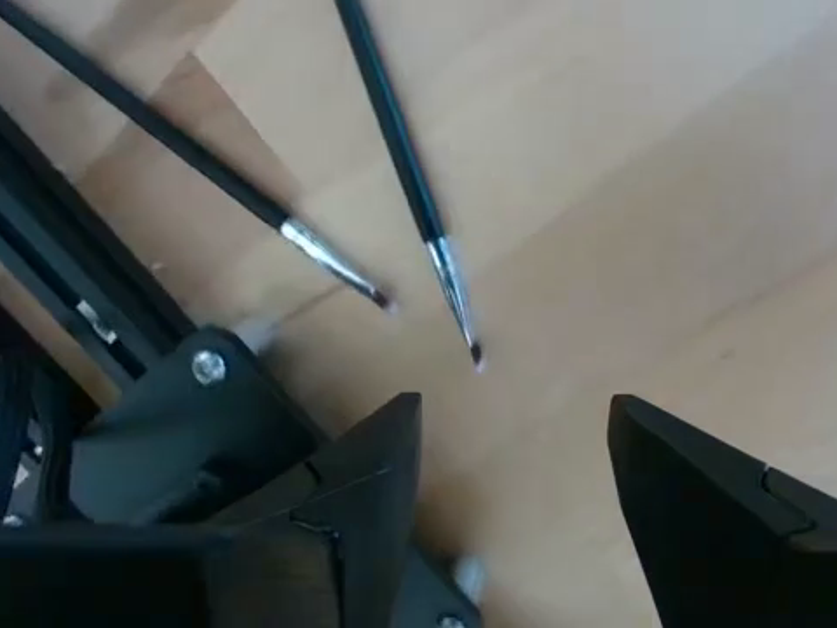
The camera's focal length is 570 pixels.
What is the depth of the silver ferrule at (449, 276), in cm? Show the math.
Actual span ≈ 3.2 cm
Opposite edges: (436, 239), (474, 342)
Span in pixels = √((474 - 436)² + (342 - 239)²) = 110 px
Depth = focal length · actual span / span in pixels = 570 · 3.2 / 110 = 16.6 cm
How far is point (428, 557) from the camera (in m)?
0.169
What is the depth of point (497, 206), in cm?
15.1
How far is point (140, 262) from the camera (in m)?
0.175
